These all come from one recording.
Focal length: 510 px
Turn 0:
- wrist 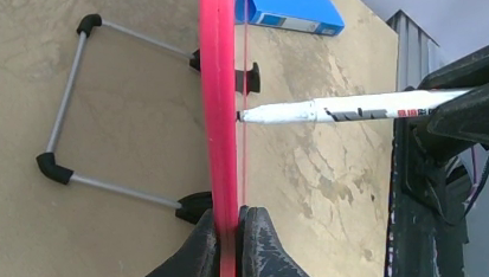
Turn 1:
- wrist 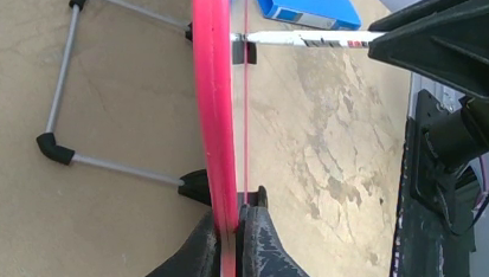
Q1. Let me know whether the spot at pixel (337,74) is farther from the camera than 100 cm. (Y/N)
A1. N

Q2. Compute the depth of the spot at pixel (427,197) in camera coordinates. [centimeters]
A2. I'd say 58.4 cm.

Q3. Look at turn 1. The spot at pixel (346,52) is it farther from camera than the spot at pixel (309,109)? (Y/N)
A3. Y

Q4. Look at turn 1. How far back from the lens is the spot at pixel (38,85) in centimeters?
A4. Close to 35.4 cm.

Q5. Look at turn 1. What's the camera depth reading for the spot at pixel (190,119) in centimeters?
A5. It's about 42.6 cm away.

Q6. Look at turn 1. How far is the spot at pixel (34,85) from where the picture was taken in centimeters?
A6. Close to 35.3 cm.

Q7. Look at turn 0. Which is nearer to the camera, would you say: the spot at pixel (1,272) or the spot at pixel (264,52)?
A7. The spot at pixel (1,272) is in front.

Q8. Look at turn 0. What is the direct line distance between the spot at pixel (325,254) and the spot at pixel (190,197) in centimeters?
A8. About 14.3 cm, straight-line.

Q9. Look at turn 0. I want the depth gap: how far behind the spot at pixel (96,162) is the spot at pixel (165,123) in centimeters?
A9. by 5.6 cm

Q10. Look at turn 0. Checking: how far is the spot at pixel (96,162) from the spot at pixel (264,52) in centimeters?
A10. Just about 25.9 cm.

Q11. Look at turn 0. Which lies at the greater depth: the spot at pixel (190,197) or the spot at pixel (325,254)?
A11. Looks like the spot at pixel (325,254).

